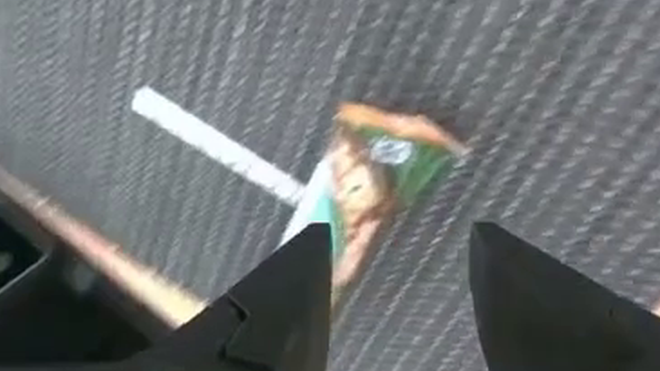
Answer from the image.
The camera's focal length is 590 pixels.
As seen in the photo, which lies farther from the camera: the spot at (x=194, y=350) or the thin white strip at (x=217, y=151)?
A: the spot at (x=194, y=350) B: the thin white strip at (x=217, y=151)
B
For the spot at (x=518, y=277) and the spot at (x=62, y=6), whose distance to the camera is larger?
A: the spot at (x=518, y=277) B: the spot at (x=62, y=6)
B
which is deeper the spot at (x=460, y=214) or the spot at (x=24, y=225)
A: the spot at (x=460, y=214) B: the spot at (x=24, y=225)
B
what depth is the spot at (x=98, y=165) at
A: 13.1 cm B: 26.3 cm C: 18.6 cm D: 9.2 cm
B
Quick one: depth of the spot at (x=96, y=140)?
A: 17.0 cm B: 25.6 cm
B
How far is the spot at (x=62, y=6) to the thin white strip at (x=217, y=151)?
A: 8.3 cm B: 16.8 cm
A
